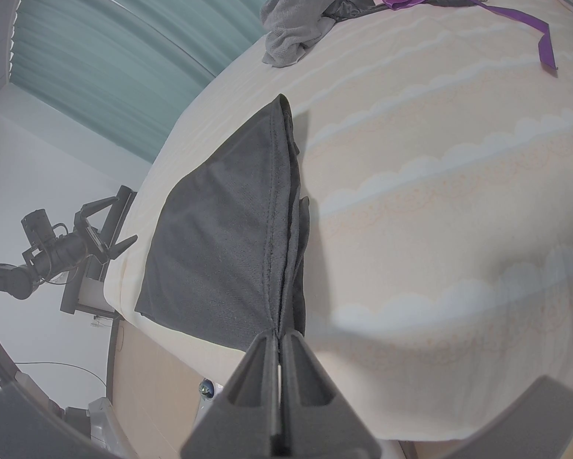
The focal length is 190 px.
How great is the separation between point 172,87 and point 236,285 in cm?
201.7

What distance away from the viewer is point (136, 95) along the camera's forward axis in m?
1.29

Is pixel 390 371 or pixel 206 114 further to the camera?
pixel 206 114

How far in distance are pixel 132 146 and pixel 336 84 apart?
108.02 inches

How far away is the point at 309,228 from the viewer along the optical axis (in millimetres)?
133

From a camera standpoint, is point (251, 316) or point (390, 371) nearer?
point (390, 371)

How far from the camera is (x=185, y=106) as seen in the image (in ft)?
4.93

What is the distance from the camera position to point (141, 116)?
1.52 m

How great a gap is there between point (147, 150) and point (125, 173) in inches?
16.09

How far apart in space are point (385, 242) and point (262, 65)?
1.820ft

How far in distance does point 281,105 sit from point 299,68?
0.17 m

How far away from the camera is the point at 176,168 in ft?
1.51

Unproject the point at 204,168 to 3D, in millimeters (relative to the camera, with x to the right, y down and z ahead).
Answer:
(-109, -83, 239)

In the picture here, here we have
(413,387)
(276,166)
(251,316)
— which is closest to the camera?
(413,387)

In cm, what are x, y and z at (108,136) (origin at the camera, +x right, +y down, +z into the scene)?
(-216.4, -117.0, 162.9)

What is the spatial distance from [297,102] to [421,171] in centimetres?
18.2

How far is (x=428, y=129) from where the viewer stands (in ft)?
0.35

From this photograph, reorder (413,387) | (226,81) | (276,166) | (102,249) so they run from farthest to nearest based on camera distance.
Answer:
(226,81), (102,249), (276,166), (413,387)

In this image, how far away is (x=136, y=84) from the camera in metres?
1.20

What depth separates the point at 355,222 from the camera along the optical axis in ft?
0.38

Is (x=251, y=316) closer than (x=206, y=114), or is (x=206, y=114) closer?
(x=251, y=316)

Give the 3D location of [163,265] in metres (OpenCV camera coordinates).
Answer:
(-0.160, 0.047, 0.217)

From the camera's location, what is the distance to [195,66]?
3.841 feet
